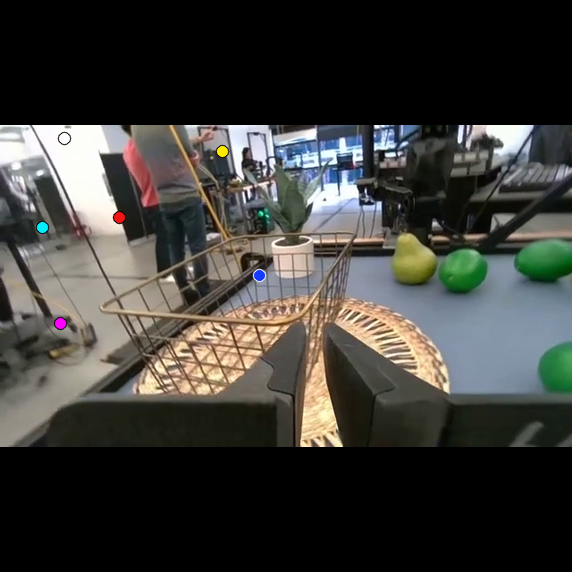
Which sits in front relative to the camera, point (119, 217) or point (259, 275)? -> point (259, 275)
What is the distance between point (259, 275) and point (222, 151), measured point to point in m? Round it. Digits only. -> 4.6
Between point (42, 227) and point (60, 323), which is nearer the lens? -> point (60, 323)
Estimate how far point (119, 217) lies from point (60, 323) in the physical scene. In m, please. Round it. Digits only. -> 3.3
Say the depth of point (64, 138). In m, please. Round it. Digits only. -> 4.7
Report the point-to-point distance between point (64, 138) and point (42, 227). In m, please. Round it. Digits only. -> 1.5
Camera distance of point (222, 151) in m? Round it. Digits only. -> 4.7
